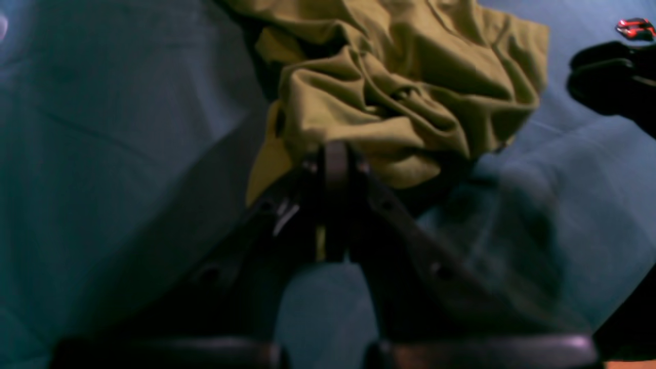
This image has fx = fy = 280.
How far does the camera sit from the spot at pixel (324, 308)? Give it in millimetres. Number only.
204

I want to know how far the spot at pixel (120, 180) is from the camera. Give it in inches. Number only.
8.4

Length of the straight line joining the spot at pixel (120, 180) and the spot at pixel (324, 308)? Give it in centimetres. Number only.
18.5

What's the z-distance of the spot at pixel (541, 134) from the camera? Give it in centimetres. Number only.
29.7

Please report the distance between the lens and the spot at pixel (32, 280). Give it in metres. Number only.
0.182

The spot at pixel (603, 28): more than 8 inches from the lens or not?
yes

